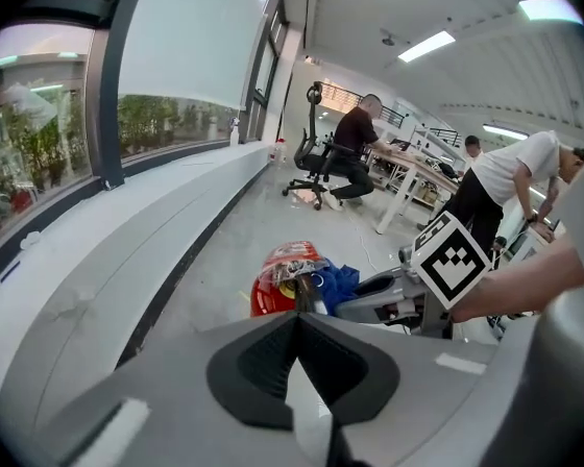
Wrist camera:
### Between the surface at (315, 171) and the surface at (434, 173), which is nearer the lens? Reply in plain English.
Of the surface at (434, 173) and the surface at (315, 171), the shallower in depth is the surface at (434, 173).

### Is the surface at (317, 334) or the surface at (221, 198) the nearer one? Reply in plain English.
Measured from the camera, the closer of the surface at (317, 334) and the surface at (221, 198) is the surface at (317, 334).

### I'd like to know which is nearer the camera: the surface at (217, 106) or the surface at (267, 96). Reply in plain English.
Of the surface at (217, 106) and the surface at (267, 96), the lower depth value goes to the surface at (217, 106).

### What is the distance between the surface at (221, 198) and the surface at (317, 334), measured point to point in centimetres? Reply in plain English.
The direct distance between the surface at (221, 198) and the surface at (317, 334) works out to 101.2 centimeters.

